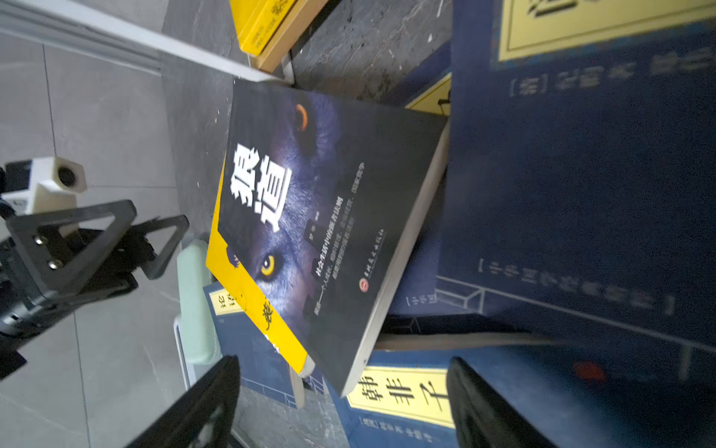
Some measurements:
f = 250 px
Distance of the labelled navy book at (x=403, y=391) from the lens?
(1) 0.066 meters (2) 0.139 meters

(2)

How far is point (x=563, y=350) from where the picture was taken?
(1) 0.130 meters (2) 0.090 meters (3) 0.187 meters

(2)

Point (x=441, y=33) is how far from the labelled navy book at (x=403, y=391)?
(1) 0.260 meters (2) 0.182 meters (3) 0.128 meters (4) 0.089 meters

(2)

